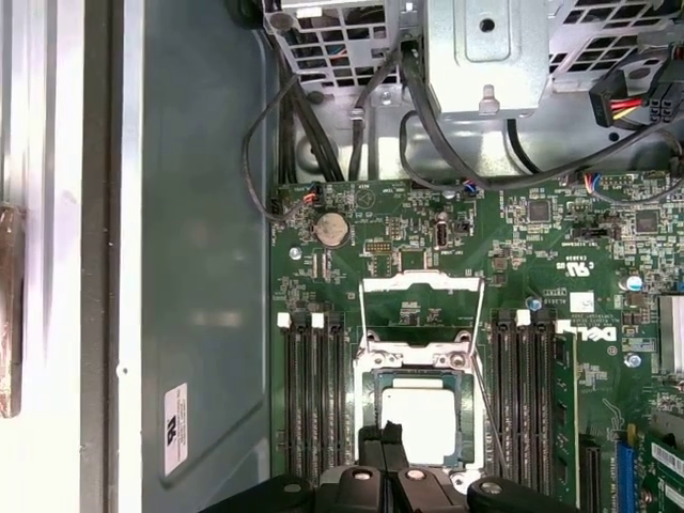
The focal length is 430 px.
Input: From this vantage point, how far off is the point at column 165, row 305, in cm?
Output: 15.2 centimeters
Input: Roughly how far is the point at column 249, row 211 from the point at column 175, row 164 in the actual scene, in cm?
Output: 8.1 centimeters
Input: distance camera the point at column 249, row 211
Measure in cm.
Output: 23.9 centimeters
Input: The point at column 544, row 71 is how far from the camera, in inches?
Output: 6.7 inches
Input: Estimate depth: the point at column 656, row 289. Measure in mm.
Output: 236 millimeters
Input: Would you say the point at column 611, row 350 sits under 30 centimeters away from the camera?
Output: yes
